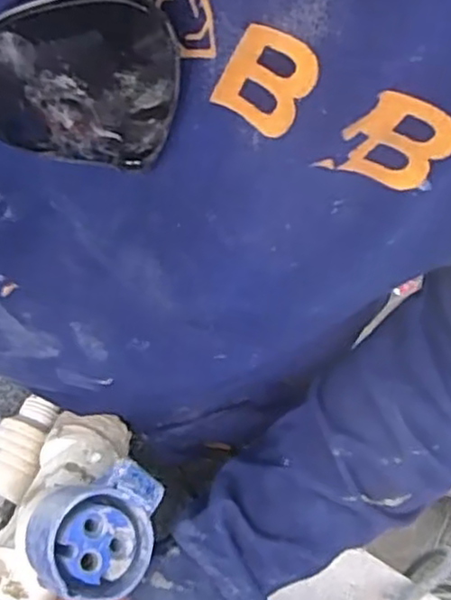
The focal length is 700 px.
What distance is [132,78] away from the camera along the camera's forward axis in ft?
0.62

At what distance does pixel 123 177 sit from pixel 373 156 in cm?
8.6

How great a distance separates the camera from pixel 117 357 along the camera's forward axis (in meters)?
0.32

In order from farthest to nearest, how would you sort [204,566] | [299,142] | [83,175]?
1. [204,566]
2. [83,175]
3. [299,142]

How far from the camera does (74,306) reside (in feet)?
0.98

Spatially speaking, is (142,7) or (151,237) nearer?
(142,7)

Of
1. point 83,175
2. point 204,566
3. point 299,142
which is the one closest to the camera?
point 299,142

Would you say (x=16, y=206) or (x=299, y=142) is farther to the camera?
(x=16, y=206)

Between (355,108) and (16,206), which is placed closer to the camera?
(355,108)

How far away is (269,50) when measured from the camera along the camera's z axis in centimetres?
18.2

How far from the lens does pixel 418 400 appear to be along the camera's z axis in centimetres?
32.5

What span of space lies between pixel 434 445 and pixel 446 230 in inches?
4.86

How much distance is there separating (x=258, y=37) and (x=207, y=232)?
71 millimetres

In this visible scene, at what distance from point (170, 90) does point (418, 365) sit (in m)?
0.20

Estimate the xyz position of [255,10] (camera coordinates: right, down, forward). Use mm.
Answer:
(7, -69, 171)

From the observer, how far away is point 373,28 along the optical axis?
0.17 m

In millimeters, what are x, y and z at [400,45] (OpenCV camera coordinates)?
(40, -58, 167)

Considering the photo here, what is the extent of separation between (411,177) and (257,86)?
0.05m

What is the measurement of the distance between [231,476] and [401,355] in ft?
0.34

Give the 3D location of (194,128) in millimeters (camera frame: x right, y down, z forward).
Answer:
(-10, -51, 209)

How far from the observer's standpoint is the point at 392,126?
19.0 centimetres

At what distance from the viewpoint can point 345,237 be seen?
0.764ft

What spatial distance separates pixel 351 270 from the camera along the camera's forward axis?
0.25 m
